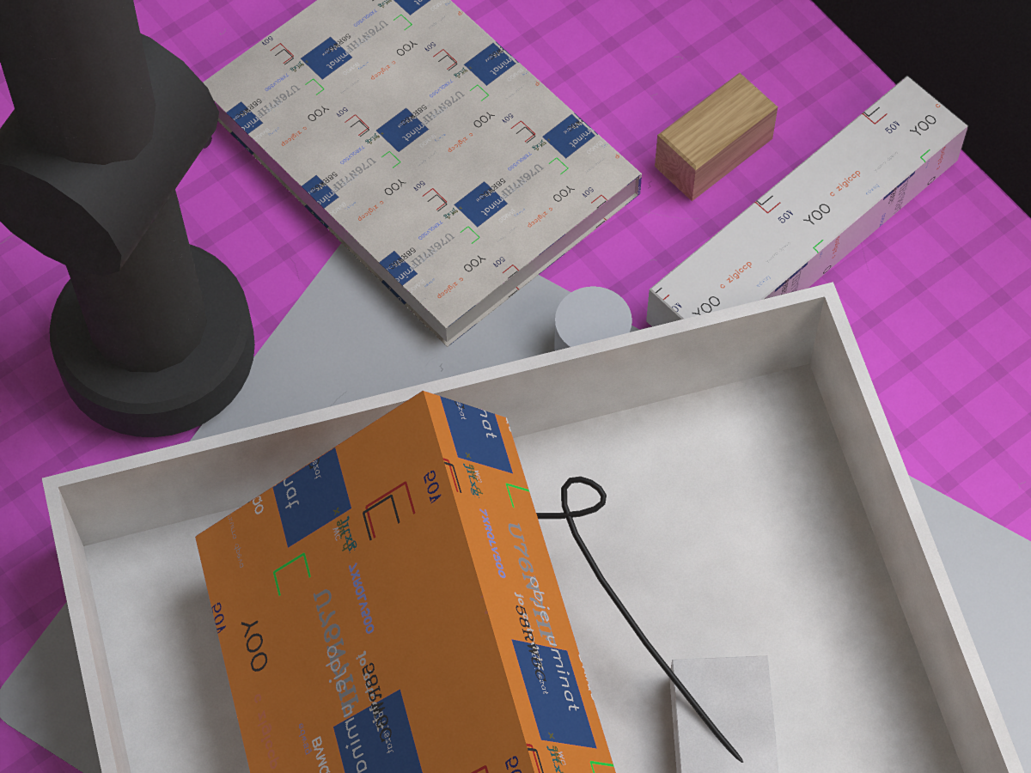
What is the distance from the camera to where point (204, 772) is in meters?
1.13

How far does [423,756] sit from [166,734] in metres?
0.18

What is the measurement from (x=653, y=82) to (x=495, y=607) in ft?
1.34

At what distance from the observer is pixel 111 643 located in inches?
45.85

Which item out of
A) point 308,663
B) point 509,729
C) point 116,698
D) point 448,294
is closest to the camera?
point 509,729

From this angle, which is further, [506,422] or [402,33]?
[402,33]

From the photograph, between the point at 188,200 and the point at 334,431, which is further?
the point at 188,200

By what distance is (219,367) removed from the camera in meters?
1.20

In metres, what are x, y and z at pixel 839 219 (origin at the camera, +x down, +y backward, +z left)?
(-0.088, -1.235, -0.170)

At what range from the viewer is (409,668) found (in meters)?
1.04

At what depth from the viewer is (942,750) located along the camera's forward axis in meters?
1.14

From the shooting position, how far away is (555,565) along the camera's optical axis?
46.55 inches

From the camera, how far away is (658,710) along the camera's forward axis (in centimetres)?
114.7

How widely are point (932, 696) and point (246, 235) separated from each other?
1.441ft

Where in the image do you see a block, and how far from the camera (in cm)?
[716,136], 126.2 cm

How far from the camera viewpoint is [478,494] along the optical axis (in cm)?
106.1

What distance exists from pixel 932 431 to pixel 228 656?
1.258 feet

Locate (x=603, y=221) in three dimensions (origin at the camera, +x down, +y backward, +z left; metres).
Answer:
(-0.090, -1.276, -0.048)
